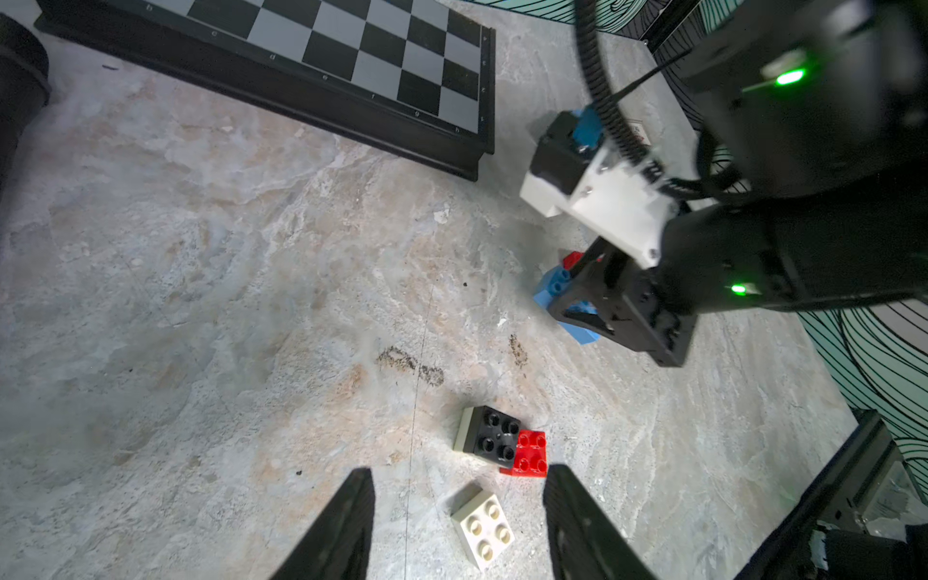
Operator: Looking down the gripper's axis, how far ahead of the tips is the red square brick @ 528,452 (inches)? No need to be exact. Write numbers in words.
Robot: four inches
Operator: Sideways distance, fingertips to the black brick @ 494,435 (inches)? No need to be exact. Write numbers in words.
Robot: right: one inch
Operator: Forward distance along the tool axis, fingertips to the cream square brick @ 483,529 (inches)? No need to be exact. Write numbers in words.
Robot: three inches
Operator: Left or right of the gripper: the cream square brick @ 483,529?
Robot: right
Operator: Gripper vs the cream square brick @ 483,529 in the camera picture: move up or move down to point straight at it?
Robot: down
